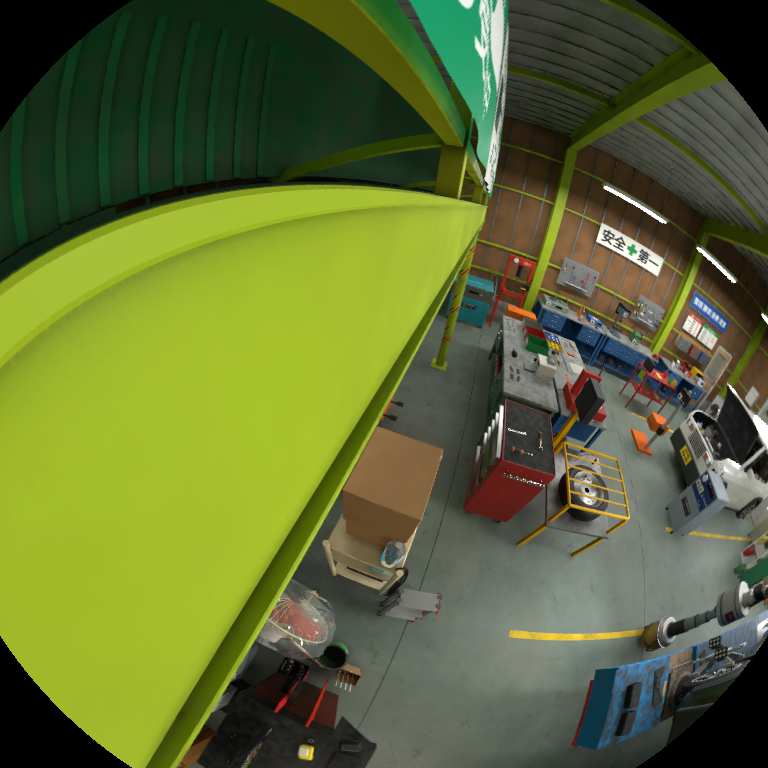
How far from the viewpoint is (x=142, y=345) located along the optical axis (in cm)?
6.6

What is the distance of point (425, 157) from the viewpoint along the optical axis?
217.3cm

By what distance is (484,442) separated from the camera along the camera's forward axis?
240.1 centimetres

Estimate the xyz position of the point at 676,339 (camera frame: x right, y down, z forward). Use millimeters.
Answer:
(7296, -1110, 4054)

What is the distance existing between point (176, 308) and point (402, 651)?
2.448 m

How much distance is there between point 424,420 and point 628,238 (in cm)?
575.0

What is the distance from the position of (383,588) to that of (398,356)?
1.758 metres

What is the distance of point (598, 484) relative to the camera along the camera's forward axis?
191.4 centimetres

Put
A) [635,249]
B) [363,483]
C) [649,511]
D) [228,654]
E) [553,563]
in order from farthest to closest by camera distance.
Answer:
[635,249] → [649,511] → [553,563] → [363,483] → [228,654]

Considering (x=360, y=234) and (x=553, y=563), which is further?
(x=553, y=563)

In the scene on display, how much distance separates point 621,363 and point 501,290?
12.203 feet

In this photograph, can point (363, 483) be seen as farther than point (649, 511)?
No

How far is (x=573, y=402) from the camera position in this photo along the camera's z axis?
2341 mm

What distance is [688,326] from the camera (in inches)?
145.07

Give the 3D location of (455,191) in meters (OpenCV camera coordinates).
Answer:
(0.200, -0.539, 0.628)

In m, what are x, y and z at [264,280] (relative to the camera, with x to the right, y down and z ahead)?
(-0.056, -0.049, 0.116)

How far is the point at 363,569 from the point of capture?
1.418 meters

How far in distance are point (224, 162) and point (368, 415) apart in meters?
0.868

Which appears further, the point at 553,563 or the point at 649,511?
the point at 649,511

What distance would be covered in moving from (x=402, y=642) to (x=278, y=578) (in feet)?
7.206

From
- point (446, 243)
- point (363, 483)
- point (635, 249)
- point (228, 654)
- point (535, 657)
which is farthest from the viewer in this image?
point (635, 249)

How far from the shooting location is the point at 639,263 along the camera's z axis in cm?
371.6

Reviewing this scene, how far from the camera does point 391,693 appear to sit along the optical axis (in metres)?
1.102
